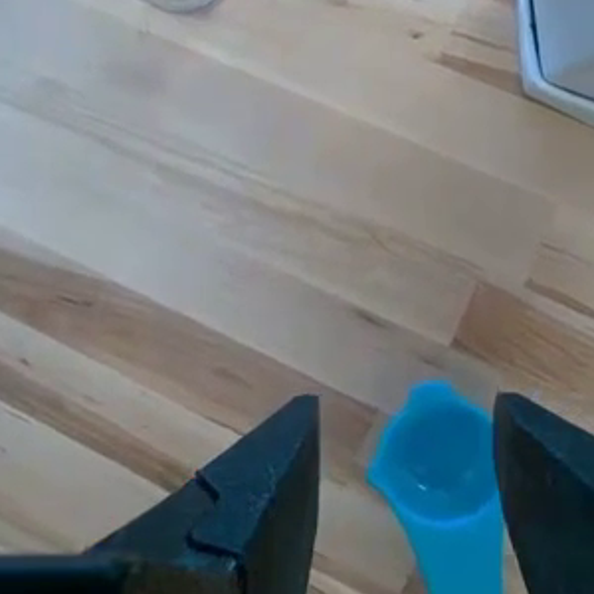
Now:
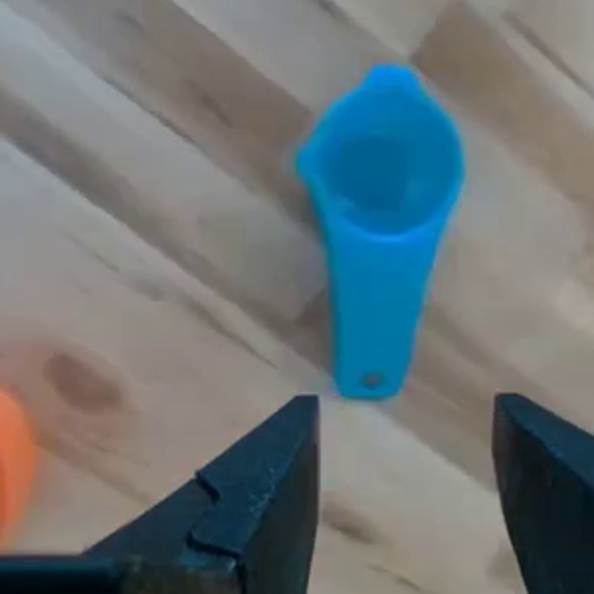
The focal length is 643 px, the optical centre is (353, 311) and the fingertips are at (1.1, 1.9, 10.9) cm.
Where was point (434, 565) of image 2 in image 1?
out of view
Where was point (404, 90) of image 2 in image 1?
[443, 403]
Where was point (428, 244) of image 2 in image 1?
[491, 521]
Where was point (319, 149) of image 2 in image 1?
[385, 455]
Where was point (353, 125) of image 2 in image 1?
[406, 433]
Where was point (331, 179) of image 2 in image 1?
[397, 479]
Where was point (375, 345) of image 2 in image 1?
out of view
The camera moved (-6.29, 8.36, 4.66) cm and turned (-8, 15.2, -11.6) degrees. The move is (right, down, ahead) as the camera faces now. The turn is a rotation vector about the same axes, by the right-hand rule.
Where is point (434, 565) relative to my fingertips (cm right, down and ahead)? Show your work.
Same point in image 1: out of view, so can't triangulate
Estimated depth ~ 30.1 cm
Right of the camera = (x - centre x) * depth / focal length = (434 - 353) * 30.1 / 643 = 3.8 cm
Down from the camera = (y - centre y) * depth / focal length = (565 - 311) * 30.1 / 643 = 11.9 cm
From the fingertips = (right, down, depth) - fingertips = (3.8, 11.9, 30.1) - (1.1, 1.9, 10.9) = (2.7, 10.0, 19.2) cm
Between the fingers? no
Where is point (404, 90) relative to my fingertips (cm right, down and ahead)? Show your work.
Same point in image 1: (443, 403)
Lens distortion: small
Corrected for the turn = (443, 403) rotated by (8, -15.2, 11.6) degrees = (261, 312)
Disparity in y = 312 - 90 = 222 px
Pixels from centre = 312 - 311 = 1 px
Depth = (focal length * move down - pixels from centre * move ahead) / disparity = (643 * 8.36 - 1 * 4.66) / 222 = (5375.48 - 4.66) / 222 = 5370.82 / 222 = 24.2 cm
Right of the camera = (x - centre x) * depth / focal length = (404 - 353) * 24.2 / 643 = 1.9 cm
Down from the camera = (y - centre y) * depth / focal length = (90 - 311) * 24.2 / 643 = -8.3 cm
From the fingertips = (right, down, depth) - fingertips = (1.9, -8.3, 24.2) - (1.1, 1.9, 10.9) = (0.8, -10.2, 13.3) cm
Between the fingers? no
